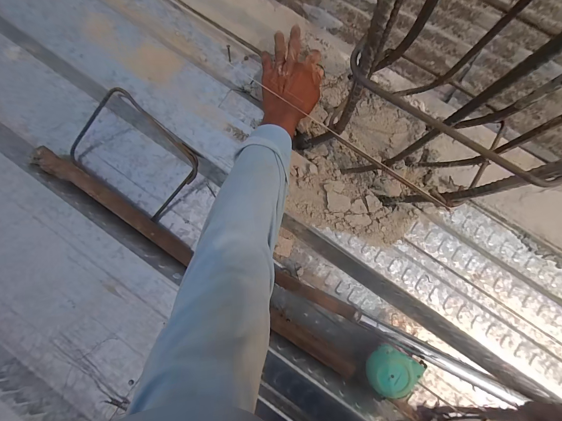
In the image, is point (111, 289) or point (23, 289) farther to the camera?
point (23, 289)

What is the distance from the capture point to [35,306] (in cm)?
51.5

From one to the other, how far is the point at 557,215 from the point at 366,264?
37.1cm

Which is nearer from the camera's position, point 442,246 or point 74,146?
point 442,246

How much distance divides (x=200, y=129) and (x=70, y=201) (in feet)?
0.88

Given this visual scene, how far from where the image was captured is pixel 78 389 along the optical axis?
496mm

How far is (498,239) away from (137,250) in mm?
661

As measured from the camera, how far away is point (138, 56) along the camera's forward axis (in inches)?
19.79

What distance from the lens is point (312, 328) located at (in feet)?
1.58

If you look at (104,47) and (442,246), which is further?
(104,47)

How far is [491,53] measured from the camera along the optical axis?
988 millimetres

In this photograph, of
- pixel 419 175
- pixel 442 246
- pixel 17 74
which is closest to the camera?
pixel 442 246

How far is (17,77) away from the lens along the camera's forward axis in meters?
0.56

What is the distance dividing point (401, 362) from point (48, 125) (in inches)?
31.42

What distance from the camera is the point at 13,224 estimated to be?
0.49 m

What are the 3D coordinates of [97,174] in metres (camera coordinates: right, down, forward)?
(-0.367, -0.071, 0.540)

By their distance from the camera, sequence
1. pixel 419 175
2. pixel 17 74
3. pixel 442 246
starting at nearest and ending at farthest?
pixel 442 246 → pixel 419 175 → pixel 17 74

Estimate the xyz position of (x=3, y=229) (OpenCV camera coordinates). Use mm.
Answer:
(-523, 37, 508)

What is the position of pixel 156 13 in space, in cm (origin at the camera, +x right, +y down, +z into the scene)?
(-26.0, -41.0, 56.2)

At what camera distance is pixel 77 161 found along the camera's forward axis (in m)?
0.53

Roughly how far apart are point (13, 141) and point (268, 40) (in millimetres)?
533

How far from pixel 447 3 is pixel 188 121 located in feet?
3.73

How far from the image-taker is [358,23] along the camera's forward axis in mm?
1032
